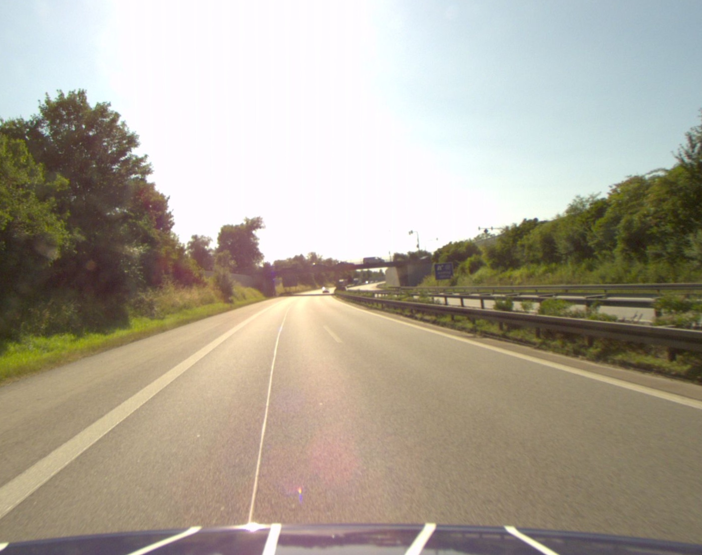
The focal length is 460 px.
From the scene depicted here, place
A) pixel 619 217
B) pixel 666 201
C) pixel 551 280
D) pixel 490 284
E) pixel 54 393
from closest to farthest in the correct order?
1. pixel 54 393
2. pixel 666 201
3. pixel 619 217
4. pixel 551 280
5. pixel 490 284

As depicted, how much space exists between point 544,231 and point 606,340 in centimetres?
4049

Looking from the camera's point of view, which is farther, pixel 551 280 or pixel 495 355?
pixel 551 280

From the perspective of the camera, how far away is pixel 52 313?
16.6 m

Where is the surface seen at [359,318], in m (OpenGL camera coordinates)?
(0.20, -2.27, -25.19)

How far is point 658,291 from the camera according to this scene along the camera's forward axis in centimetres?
2609

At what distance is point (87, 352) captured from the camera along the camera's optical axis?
1155 centimetres

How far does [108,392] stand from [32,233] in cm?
1153

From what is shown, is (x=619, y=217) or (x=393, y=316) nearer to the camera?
(x=393, y=316)

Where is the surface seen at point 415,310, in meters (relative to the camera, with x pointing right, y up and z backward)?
(2.75, -1.58, -21.88)

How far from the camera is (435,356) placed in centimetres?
1128

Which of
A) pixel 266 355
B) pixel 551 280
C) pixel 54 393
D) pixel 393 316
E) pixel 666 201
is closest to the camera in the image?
pixel 54 393

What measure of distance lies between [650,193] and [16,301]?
41246mm

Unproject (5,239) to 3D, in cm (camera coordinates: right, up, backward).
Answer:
(-1186, 132, -1389)

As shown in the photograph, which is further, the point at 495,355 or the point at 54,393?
the point at 495,355

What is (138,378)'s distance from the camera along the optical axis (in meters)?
8.21

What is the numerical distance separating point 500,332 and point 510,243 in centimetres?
4334

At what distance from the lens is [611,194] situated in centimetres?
4064

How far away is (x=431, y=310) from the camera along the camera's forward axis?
19.5m

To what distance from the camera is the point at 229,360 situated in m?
10.4

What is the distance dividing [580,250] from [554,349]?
34083 millimetres

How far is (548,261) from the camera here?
46370 millimetres

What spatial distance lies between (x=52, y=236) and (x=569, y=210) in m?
42.8
